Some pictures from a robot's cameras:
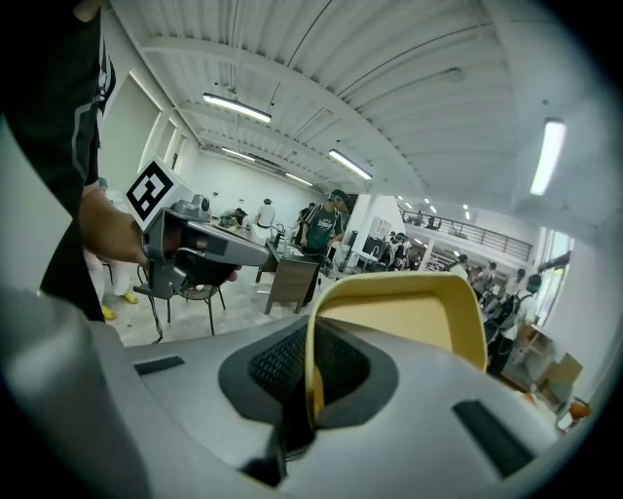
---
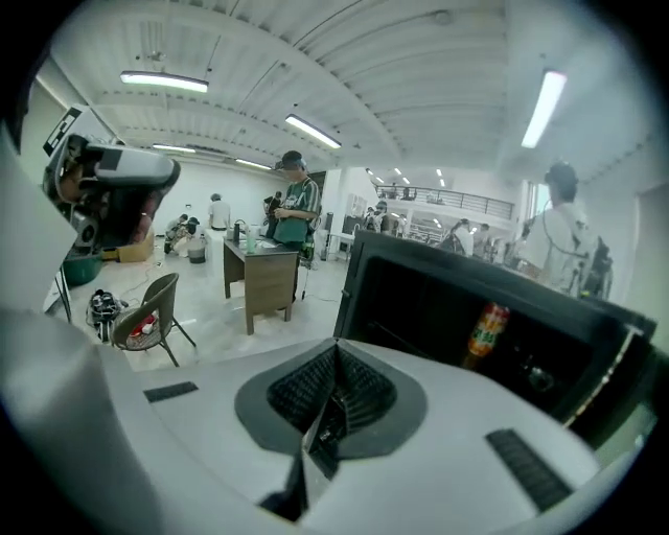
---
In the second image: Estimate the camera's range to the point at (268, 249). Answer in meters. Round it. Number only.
1.3
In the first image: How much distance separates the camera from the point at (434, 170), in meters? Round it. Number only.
2.0
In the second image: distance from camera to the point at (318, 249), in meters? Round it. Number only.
4.0
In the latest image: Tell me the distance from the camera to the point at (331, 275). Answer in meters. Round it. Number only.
3.2
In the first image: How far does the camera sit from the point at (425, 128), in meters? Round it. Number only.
1.3
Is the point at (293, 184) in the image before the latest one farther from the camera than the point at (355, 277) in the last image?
yep
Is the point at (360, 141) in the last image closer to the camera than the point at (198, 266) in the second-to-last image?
nope
